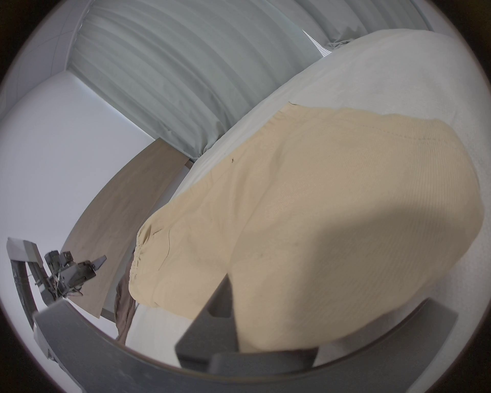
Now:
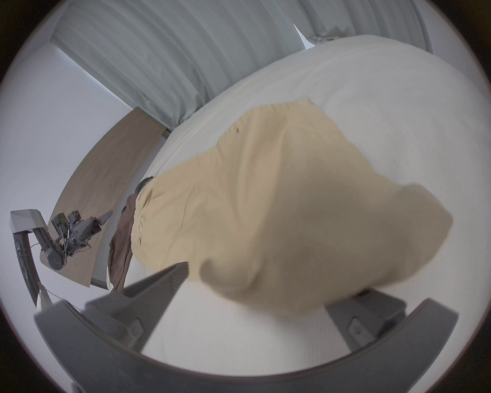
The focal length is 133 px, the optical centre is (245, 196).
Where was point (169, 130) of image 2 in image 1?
[193, 161]
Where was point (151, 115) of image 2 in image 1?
[174, 145]
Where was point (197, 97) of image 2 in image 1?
[218, 124]
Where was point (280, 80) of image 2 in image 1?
[314, 82]
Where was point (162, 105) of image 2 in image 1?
[183, 135]
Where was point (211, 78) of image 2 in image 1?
[230, 102]
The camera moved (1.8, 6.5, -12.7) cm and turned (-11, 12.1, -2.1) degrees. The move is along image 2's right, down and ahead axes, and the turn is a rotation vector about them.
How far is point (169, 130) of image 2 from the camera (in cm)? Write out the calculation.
Same point in image 1: (193, 161)
Lens distortion: too large to triangulate
Depth: about 119.4 cm
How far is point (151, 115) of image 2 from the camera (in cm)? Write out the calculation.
Same point in image 1: (174, 145)
Lens distortion: too large to triangulate
Depth: about 100.6 cm
